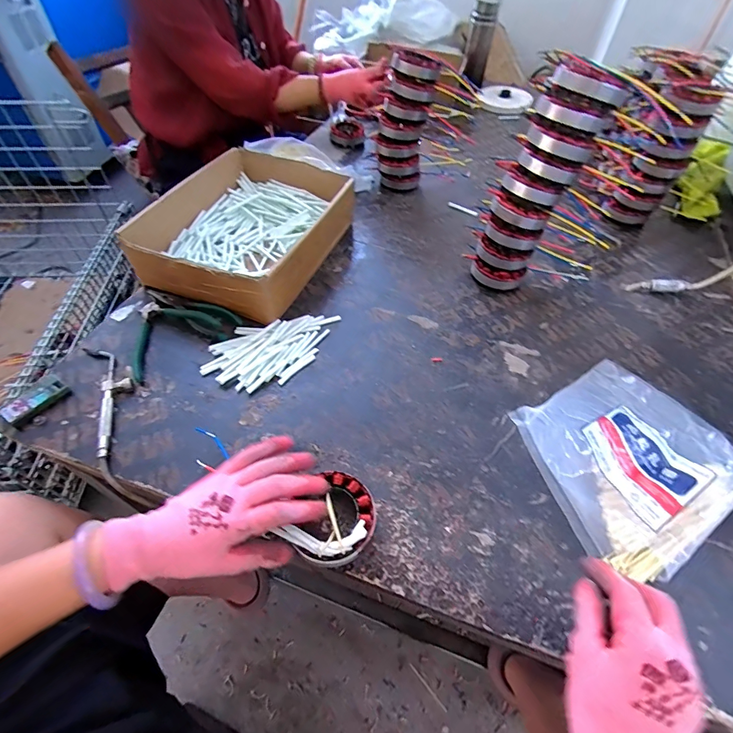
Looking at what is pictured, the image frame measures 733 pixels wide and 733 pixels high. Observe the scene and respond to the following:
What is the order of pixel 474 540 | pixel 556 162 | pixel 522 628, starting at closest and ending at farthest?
pixel 522 628
pixel 474 540
pixel 556 162

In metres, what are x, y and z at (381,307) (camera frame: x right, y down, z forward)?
(0.024, -0.092, 0.608)

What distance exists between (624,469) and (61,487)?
1.020 metres

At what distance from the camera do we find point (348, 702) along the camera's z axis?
74.5 cm

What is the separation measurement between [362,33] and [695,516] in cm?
156.8

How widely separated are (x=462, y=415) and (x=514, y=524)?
136 mm

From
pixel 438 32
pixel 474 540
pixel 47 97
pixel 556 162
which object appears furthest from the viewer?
pixel 438 32

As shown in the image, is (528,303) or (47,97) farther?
(47,97)

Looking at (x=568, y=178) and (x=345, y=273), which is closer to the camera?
(x=568, y=178)

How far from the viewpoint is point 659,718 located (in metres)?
0.239

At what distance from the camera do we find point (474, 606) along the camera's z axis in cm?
35.9

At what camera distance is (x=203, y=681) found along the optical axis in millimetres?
770

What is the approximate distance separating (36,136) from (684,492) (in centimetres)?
156.9

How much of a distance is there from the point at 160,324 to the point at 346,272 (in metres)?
0.297

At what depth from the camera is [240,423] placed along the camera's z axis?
1.547 feet

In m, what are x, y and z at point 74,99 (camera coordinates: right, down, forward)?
(-0.781, -0.714, 1.040)

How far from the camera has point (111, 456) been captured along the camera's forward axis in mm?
432

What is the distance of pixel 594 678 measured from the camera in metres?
0.264

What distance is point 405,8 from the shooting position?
115.7cm

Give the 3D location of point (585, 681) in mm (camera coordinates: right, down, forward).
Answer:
(151, 217, 268)

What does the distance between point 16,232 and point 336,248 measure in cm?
145.6

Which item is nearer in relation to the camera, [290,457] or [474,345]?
[290,457]

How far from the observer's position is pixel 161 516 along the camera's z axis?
338 mm
